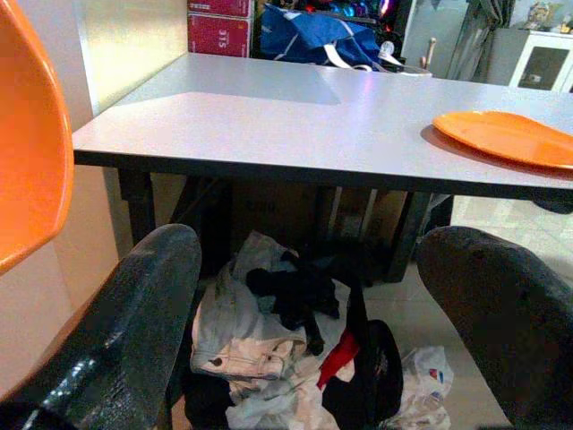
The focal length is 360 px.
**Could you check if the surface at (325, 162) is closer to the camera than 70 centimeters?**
yes

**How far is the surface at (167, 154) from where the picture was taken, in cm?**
I'd estimate 33.3 centimeters.

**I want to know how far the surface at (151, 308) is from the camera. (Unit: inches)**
The camera is 2.6 inches from the surface at (151, 308).

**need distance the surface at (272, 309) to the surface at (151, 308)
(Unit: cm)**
Around 71.4 centimeters.

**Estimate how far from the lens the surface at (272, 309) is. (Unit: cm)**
Roughly 75.8 centimeters from the viewpoint.

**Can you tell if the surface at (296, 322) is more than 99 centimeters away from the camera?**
no

